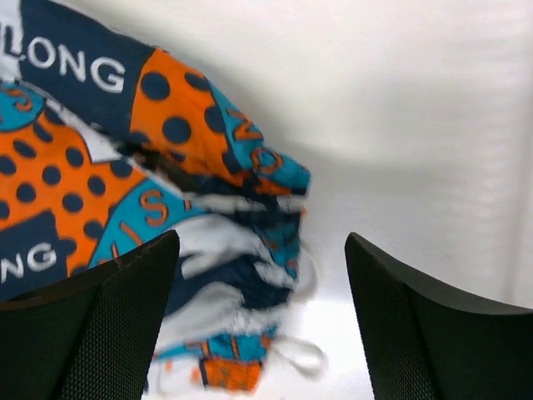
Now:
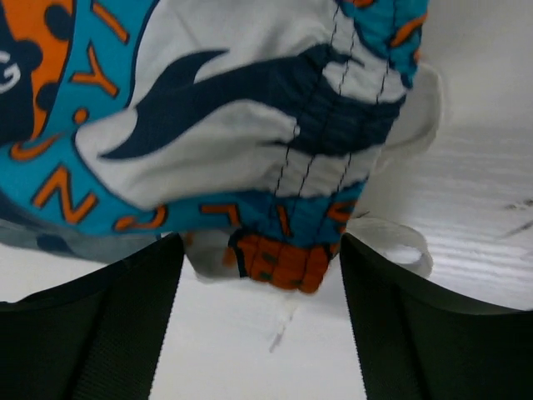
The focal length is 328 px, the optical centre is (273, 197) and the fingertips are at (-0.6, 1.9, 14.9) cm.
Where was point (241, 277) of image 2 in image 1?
[204, 385]
